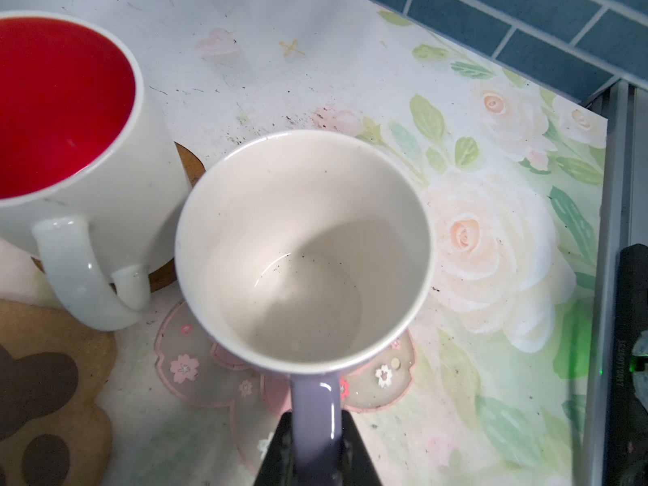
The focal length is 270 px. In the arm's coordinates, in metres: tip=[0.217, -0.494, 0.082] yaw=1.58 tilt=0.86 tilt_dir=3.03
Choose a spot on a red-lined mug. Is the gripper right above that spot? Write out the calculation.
Red-lined mug: at (22, 132)
Spot straight below the gripper: (293, 408)
Gap right in the picture ≈ -0.140 m
Gap up in the picture ≈ 0.120 m
Picture right, in the arm's axes = (cos(yaw), sin(yaw)) = (cos(1.58), sin(1.58)) = (-0.009, 1.000)
Picture up, in the arm's axes = (-sin(yaw), cos(yaw)) = (-1.000, -0.009)
Move = gap right × picture right + gap up × picture up = -0.140 × (-0.009, 1.000) + 0.120 × (-1.000, -0.009) = (-0.119, -0.141) m
Goal = tip + move = (0.217, -0.494) + (-0.119, -0.141) = (0.098, -0.635) m
Distance to move = √((-0.119)² + (-0.141)²) = 0.185 m
Lined up (within 0.02 m)? 0.185 ≥ 0.02, so no
